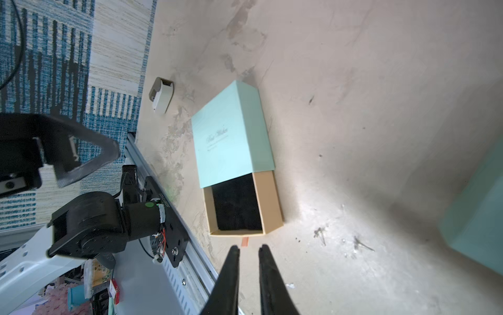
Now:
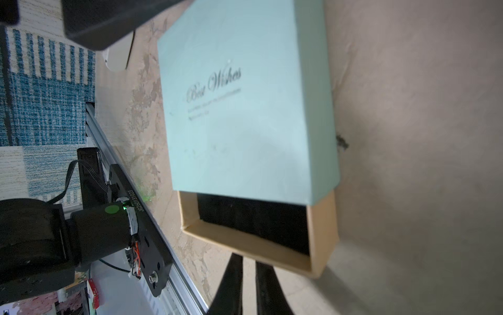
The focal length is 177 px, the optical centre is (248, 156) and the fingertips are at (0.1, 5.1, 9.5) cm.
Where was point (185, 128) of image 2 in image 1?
[206, 155]
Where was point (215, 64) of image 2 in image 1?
[218, 123]
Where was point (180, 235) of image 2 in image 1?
[195, 217]
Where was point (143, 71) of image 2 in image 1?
[177, 115]
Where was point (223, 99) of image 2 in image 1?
[221, 140]
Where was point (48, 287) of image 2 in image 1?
[112, 249]
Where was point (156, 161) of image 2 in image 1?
[182, 171]
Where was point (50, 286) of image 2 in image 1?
[113, 249]
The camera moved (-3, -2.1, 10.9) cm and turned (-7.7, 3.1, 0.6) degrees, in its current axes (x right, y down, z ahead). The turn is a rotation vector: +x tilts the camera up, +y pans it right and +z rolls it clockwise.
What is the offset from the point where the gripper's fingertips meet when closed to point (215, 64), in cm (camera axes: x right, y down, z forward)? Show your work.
Same point in image 1: (218, 123)
Lens distortion: small
Without the rotation = (218, 123) rotated by (7.7, -3.1, -0.6) degrees = (206, 97)
Parallax in y = 97 - 64 = 33 px
Pixels from centre = 97 - 156 = -59 px
Depth = (focal length * move down - pixels from centre * move ahead) / parallax = (177 * (-2.1) - (-59) * 10.9) / 33 = (-371.7 - (-643.1)) / 33 = 271.4 / 33 = 8.2 cm
Right of the camera ~ -1.5 cm
Down from the camera ~ -4.0 cm
From the fingertips = (right, down, depth) - fingertips = (-1.5, -4.0, 8.2) - (0.1, 5.1, 9.5) = (-1.6, -9.1, -1.3) cm
Between the fingers? no
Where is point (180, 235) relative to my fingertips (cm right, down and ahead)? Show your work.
Same point in image 1: (195, 217)
Lens distortion: small
Without the rotation = (195, 217) rotated by (7.7, -3.1, -0.6) degrees = (187, 193)
Parallax in y = 193 - 235 = -42 px
Pixels from centre = 193 - 156 = 37 px
Depth = (focal length * move down - pixels from centre * move ahead) / parallax = (177 * (-2.1) - 37 * 10.9) / (-42) = (-371.7 - 403.3) / (-42) = -775 / (-42) = 18.5 cm
Right of the camera ~ -7.1 cm
Down from the camera ~ 7.7 cm
From the fingertips = (right, down, depth) - fingertips = (-7.1, 7.7, 18.5) - (0.1, 5.1, 9.5) = (-7.2, 2.6, 9.0) cm
Between the fingers? no
